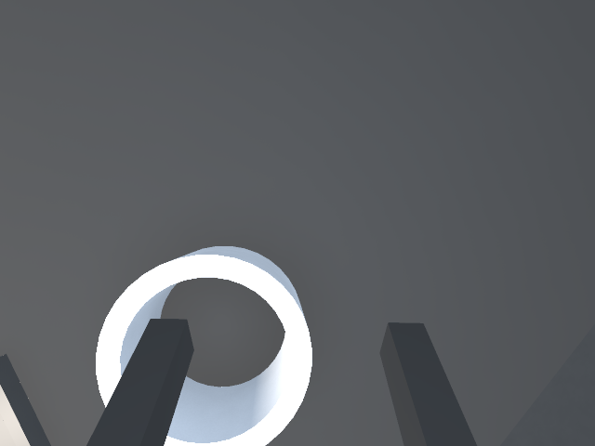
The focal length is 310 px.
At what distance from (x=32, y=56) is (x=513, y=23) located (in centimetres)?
29.6

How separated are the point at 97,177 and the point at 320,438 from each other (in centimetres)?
20.9

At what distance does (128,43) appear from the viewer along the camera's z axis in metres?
0.183

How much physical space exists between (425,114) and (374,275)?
10.7cm

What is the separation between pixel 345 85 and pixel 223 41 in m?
0.078

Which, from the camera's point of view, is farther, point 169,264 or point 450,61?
point 450,61

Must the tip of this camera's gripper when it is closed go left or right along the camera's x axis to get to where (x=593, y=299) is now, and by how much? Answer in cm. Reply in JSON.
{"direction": "right", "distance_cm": 20.1}

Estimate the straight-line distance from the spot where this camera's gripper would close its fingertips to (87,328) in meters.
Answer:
0.148

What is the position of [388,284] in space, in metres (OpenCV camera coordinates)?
(0.057, 0.039, 0.196)

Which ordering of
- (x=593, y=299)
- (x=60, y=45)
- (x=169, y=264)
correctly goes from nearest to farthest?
(x=169, y=264), (x=60, y=45), (x=593, y=299)

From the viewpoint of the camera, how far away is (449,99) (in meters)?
0.198

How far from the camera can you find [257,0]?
7.42 inches

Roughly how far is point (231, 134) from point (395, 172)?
105mm

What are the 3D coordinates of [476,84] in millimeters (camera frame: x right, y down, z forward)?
(115, -89, 199)

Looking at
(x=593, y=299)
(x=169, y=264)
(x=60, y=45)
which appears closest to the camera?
(x=169, y=264)

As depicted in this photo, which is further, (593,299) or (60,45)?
(593,299)

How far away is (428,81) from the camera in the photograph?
19.7cm

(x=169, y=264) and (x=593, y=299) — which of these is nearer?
(x=169, y=264)

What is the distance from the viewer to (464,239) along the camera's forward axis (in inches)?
7.86

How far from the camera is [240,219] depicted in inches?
7.43

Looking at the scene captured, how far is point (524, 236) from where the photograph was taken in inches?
7.98

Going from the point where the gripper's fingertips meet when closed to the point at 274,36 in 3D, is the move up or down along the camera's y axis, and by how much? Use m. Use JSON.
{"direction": "up", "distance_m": 0.150}

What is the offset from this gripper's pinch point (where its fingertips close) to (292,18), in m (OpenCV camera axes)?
(0.000, -0.162, 0.089)

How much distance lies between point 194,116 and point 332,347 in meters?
0.165

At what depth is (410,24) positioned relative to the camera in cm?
19.6

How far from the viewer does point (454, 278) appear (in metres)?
0.199

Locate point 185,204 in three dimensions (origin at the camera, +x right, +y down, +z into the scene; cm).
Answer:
(-6.7, -1.1, 18.6)
